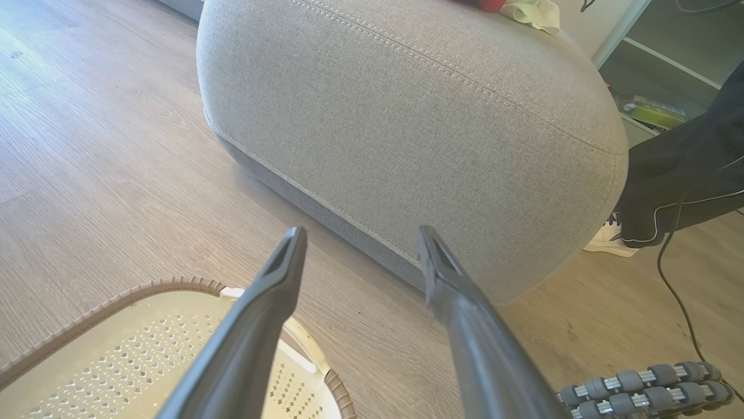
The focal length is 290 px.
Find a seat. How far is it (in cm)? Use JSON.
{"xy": [406, 117], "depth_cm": 28.9}
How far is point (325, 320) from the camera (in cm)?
41.1
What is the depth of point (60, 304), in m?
0.32
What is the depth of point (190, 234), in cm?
43.9
